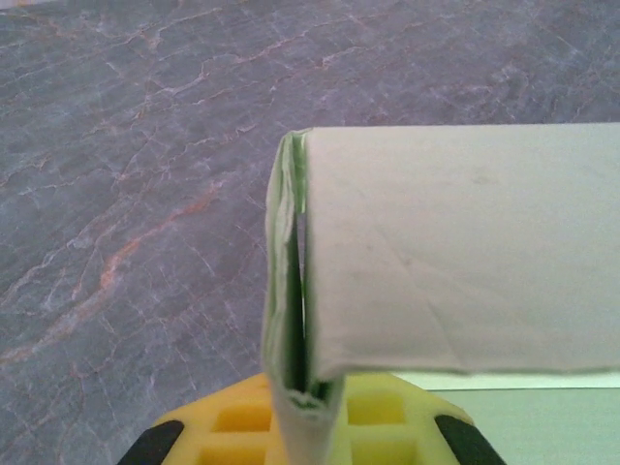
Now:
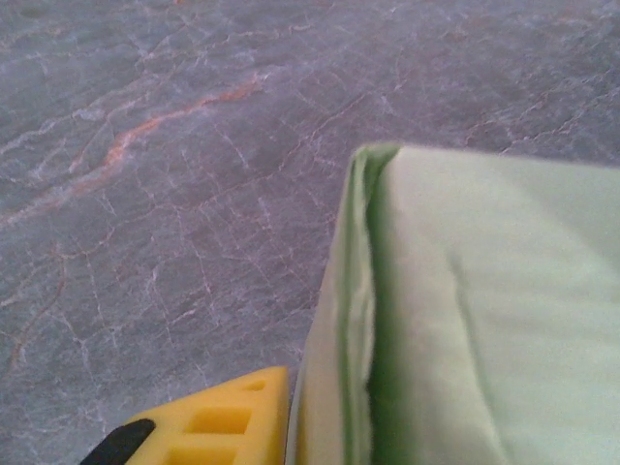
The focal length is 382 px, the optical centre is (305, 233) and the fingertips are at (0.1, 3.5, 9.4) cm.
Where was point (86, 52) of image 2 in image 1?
[69, 181]
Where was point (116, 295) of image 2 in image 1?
[125, 402]
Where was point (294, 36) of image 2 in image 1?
[241, 139]
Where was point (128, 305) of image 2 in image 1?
[135, 409]
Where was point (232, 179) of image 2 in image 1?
[203, 288]
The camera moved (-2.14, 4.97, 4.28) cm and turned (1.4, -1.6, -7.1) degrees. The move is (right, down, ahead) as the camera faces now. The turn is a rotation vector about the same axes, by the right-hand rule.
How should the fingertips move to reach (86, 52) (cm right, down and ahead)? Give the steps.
Same point in image 1: (69, 181)
Lens distortion: small
Corrected for the turn = (69, 181) rotated by (-1.4, 1.6, 7.1) degrees = (92, 164)
Shift in y = 164 - 52 = 112 px
Pixels from centre = 164 - 233 = -69 px
Depth = (focal length · move down - pixels from centre · move ahead) / shift = (382 · 4.97 - (-69) · 4.28) / 112 = (1898.54 - (-295.32)) / 112 = 2193.86 / 112 = 19.6 cm
Right of the camera ≈ -11.4 cm
Down from the camera ≈ -9.4 cm
Offset = (right, down, depth) - fingertips = (-11.4, -9.4, 19.6) - (0.1, 3.5, 9.4) = (-11.5, -12.9, 10.2) cm
Between the fingers? no
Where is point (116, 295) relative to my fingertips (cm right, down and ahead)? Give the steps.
Same point in image 1: (125, 402)
Lens distortion: small
Corrected for the turn = (125, 402) rotated by (-1.4, 1.6, 7.1) degrees = (116, 388)
Shift in y = 388 - 295 = 93 px
Pixels from centre = 388 - 233 = 155 px
Depth = (focal length · move down - pixels from centre · move ahead) / shift = (382 · 4.97 - 155 · 4.28) / 93 = (1898.54 - 663.4) / 93 = 1235.14 / 93 = 13.3 cm
Right of the camera = (x - centre x) · depth / focal length = (116 - 305) · 13.3 / 382 = -6.6 cm
Down from the camera = (y - centre y) · depth / focal length = (295 - 233) · 13.3 / 382 = 2.2 cm
Offset = (right, down, depth) - fingertips = (-6.6, 2.2, 13.3) - (0.1, 3.5, 9.4) = (-6.7, -1.3, 3.9) cm
Between the fingers? no
